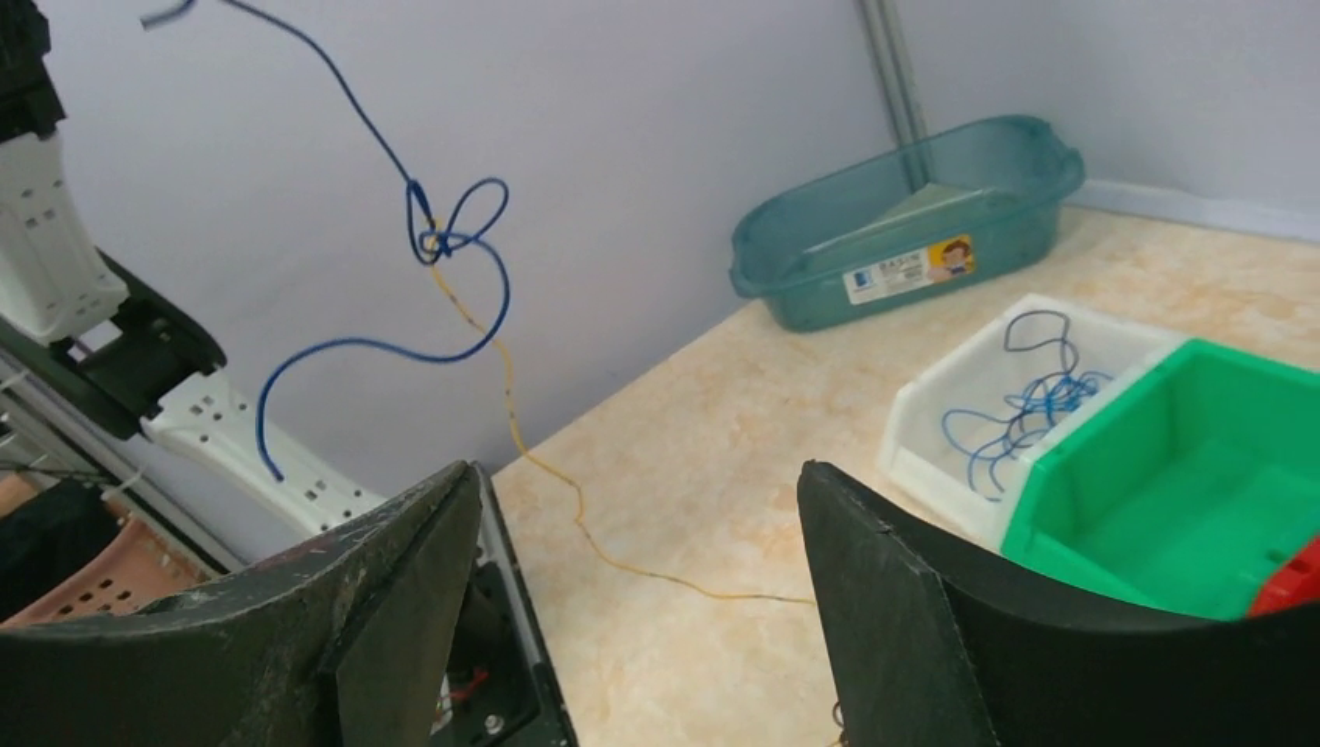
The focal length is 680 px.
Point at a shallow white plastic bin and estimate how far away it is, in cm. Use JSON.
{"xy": [978, 374], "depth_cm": 51.9}
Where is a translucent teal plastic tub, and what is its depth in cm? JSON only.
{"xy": [864, 232], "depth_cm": 88.6}
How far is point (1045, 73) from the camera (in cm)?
71.0
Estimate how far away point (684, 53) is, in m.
0.783
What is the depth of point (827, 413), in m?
0.648
